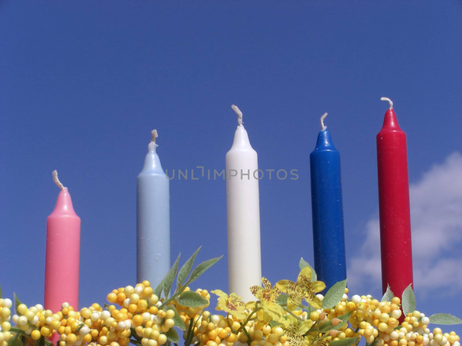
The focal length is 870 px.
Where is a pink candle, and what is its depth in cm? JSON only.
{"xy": [62, 253], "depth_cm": 59.5}
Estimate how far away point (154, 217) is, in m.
0.596
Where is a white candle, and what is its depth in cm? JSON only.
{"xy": [242, 214], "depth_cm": 59.9}
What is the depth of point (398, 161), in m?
0.608
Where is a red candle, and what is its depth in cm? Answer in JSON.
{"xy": [393, 205], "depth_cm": 60.3}
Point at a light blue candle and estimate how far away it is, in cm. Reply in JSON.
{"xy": [153, 219], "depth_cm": 59.5}
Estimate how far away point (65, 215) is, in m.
0.603
